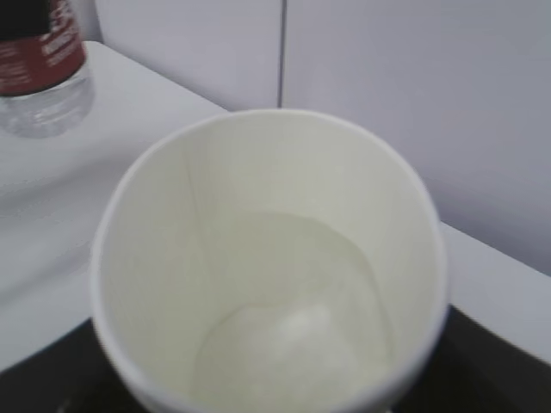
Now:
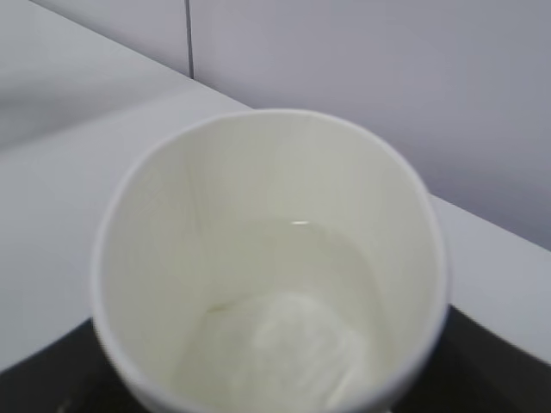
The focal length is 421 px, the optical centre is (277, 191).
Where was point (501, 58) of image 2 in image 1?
out of view
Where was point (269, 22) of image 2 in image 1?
[369, 88]
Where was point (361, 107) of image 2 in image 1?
[471, 175]
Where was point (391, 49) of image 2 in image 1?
[513, 125]
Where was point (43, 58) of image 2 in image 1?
[130, 115]
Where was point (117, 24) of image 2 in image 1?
[195, 74]
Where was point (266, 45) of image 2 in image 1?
[363, 108]
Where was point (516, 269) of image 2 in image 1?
out of view
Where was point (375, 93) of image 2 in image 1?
[490, 164]
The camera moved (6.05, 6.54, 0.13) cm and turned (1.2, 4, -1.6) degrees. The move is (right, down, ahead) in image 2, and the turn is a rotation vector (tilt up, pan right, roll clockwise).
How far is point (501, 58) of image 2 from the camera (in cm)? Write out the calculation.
In image 1: out of view, so can't triangulate
Estimated depth ≈ 25.5 cm
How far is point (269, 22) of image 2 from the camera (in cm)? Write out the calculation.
In image 1: (369, 88)
Lens distortion: small
Corrected for the turn = (369, 88) rotated by (-1.2, -4, 1.6) degrees = (341, 101)
Disparity in y = 101 - 22 = 79 px
Pixels from centre = 101 - 191 = -90 px
Depth = (focal length * move down - pixels from centre * move ahead) / disparity = (421 * 6.54 - (-90) * 0.13) / 79 = (2753.34 - (-11.7)) / 79 = 2765.04 / 79 = 35.0 cm
